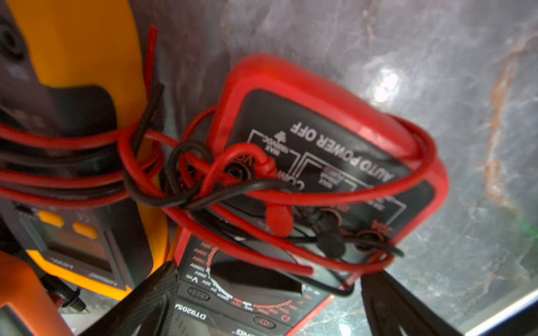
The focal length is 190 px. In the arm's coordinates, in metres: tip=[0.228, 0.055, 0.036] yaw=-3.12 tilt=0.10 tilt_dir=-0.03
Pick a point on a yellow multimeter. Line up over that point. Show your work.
Yellow multimeter: pixel (71, 81)
Spot straight below the gripper: (267, 271)
Offset right in the picture ≈ -0.058 m
Offset up in the picture ≈ 0.084 m
Picture right, in the arm's axes = (cos(yaw), sin(yaw)) = (cos(-3.12), sin(-3.12)) = (-1.000, -0.022)
Picture up, in the arm's axes = (-sin(yaw), cos(yaw)) = (0.022, -1.000)
Move = offset right × picture right + offset up × picture up = -0.058 × (-1.000, -0.022) + 0.084 × (0.022, -1.000) = (0.060, -0.083) m
Goal = tip + move = (0.228, 0.055) + (0.060, -0.083) = (0.288, -0.028) m
Distance to move = √(0.060² + (-0.083)²) = 0.102 m
Lined up before moving (within 0.02 m)? 0.102 ≥ 0.02, so no
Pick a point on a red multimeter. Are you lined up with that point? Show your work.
Red multimeter: pixel (339, 147)
Spot straight below the gripper: (267, 271)
Offset right in the picture ≈ 0.023 m
Offset up in the picture ≈ 0.065 m
Picture right, in the arm's axes = (cos(yaw), sin(yaw)) = (cos(-3.12), sin(-3.12)) = (-1.000, -0.022)
Picture up, in the arm's axes = (-sin(yaw), cos(yaw)) = (0.022, -1.000)
Move = offset right × picture right + offset up × picture up = 0.023 × (-1.000, -0.022) + 0.065 × (0.022, -1.000) = (-0.022, -0.066) m
Goal = tip + move = (0.228, 0.055) + (-0.022, -0.066) = (0.206, -0.011) m
Distance to move = √((-0.022)² + (-0.066)²) = 0.070 m
Lined up (within 0.02 m)? 0.070 ≥ 0.02, so no
